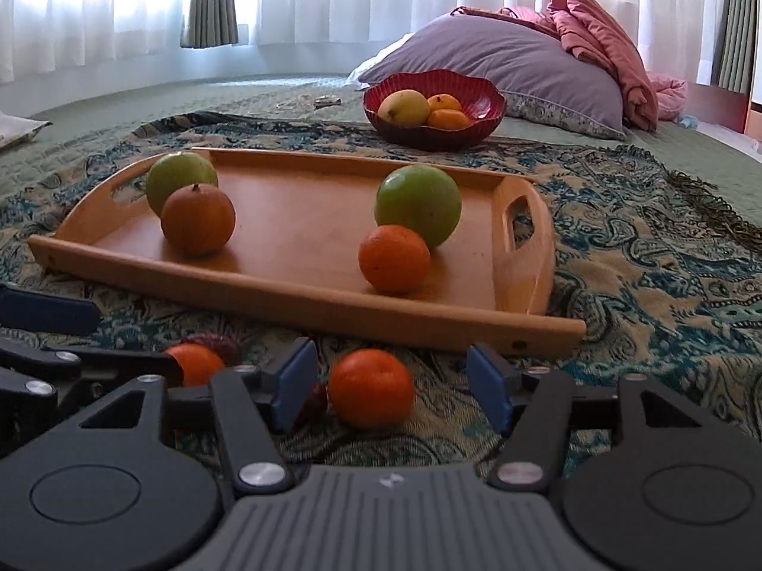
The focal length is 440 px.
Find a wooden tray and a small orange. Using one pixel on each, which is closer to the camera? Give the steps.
Wooden tray: at (304, 295), depth ≈ 21.4 cm
Small orange: at (393, 257), depth ≈ 24.0 cm
Depths: 21.4 < 24.0
Closer: wooden tray
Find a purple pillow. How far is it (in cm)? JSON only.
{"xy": [499, 61], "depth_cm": 94.8}
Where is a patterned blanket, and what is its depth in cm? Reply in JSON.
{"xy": [664, 267], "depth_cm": 29.7}
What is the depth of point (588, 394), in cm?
8.3
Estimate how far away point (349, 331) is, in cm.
21.8
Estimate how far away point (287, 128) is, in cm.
63.9
